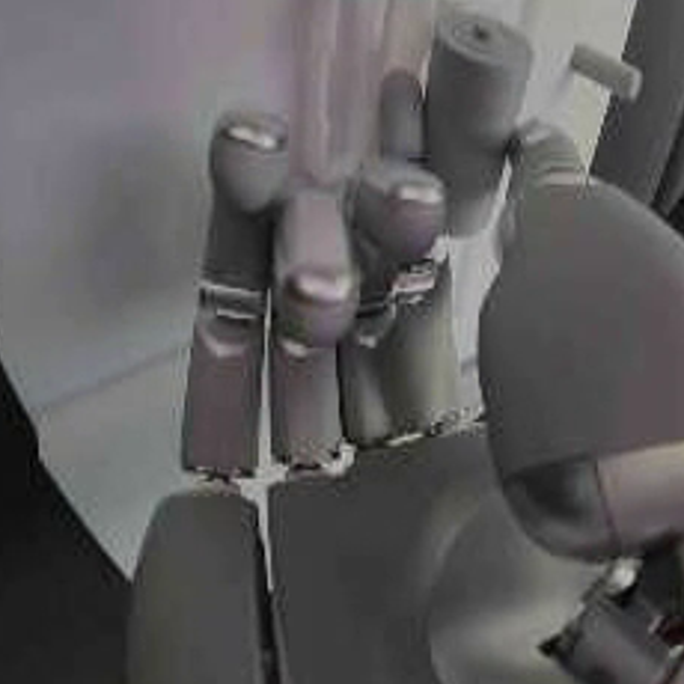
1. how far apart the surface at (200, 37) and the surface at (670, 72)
A straight line from the surface at (200, 37) to the surface at (670, 72) would be 19.9 inches long.
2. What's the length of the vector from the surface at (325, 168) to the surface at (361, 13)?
Measured point to point, the surface at (325, 168) and the surface at (361, 13) are 1.8 inches apart.
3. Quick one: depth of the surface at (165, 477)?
The distance from the camera to the surface at (165, 477) is 7.0 inches.
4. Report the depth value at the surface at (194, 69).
The surface at (194, 69) has a depth from the camera of 4.0 inches.
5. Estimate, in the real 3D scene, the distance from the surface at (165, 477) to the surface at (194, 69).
The real-world distance between the surface at (165, 477) and the surface at (194, 69) is approximately 5.4 inches.
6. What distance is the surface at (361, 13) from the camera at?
The range from the camera to the surface at (361, 13) is 4.4 inches.
